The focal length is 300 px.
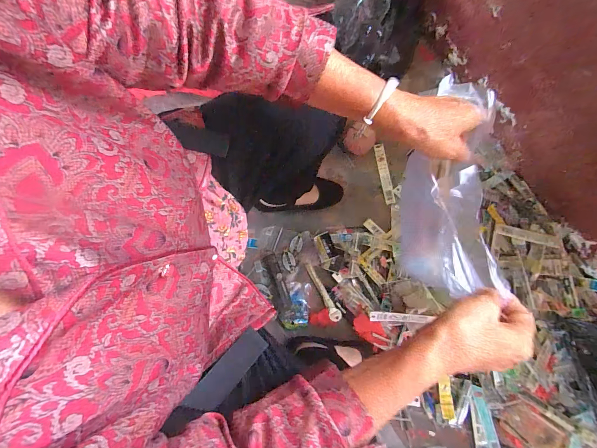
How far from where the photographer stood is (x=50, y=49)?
0.451ft

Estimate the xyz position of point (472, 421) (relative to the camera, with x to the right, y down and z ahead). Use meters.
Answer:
(0.385, 0.434, 0.657)

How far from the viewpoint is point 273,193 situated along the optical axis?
0.690 meters

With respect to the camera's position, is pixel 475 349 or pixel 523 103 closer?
pixel 475 349

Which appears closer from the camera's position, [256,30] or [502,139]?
[256,30]

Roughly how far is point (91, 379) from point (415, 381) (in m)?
0.221

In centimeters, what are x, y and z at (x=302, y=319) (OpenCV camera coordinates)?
(0.9, 22.8, 71.2)

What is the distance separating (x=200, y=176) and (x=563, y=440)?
0.916m

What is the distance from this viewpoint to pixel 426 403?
0.668m

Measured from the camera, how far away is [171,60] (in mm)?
227

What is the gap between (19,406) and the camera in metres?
0.136

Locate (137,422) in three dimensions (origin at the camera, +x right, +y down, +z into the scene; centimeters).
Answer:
(-9.4, 11.6, 17.3)

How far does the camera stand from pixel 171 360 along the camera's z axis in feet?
0.699

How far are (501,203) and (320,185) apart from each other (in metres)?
0.466

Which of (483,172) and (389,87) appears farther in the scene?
(483,172)

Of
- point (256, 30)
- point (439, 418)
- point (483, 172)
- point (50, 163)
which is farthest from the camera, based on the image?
point (483, 172)

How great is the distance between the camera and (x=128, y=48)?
20.0 centimetres

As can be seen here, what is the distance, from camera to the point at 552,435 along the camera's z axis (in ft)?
2.115

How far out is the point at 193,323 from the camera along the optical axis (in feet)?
0.830

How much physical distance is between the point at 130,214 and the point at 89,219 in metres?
0.041

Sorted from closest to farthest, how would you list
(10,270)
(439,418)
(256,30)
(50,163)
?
(10,270) < (50,163) < (256,30) < (439,418)

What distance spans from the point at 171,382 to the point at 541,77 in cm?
90.2

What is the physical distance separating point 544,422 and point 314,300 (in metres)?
0.552
